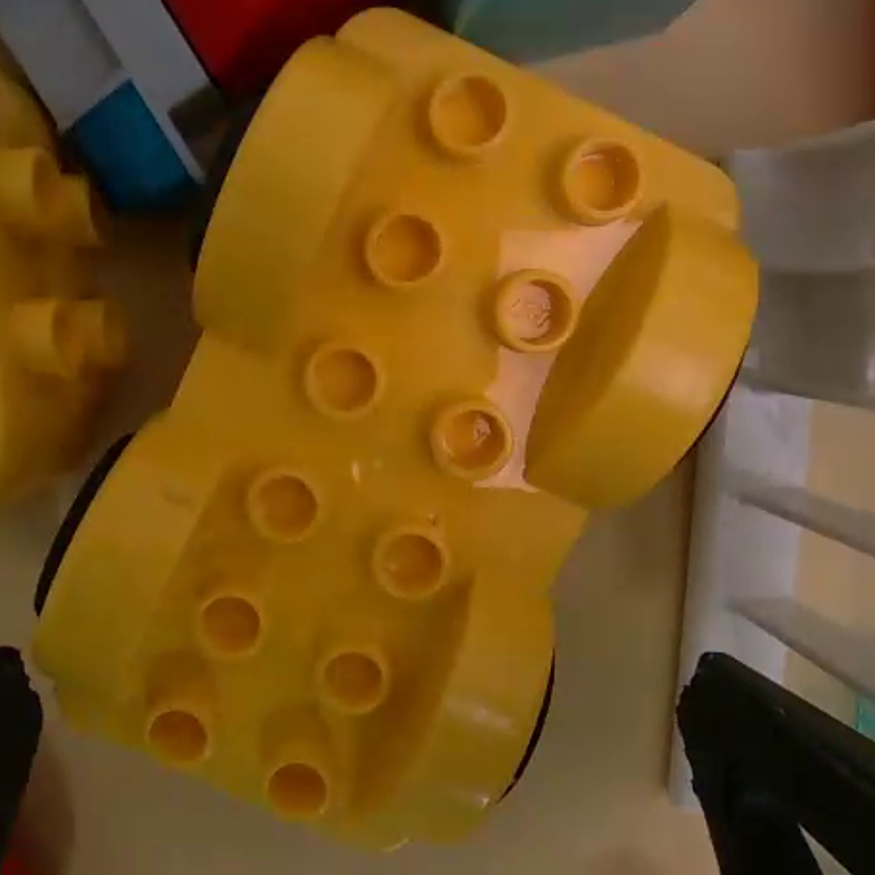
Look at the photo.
> Which is nearer the right edge of the frame, the teal block near 524,6 or the red block near 244,10?
[a] the red block
[b] the teal block
b
> If the image were rotated 180 degrees, which side of the red block near 244,10 would the teal block near 524,6 be on, right or left?
[a] right
[b] left
b
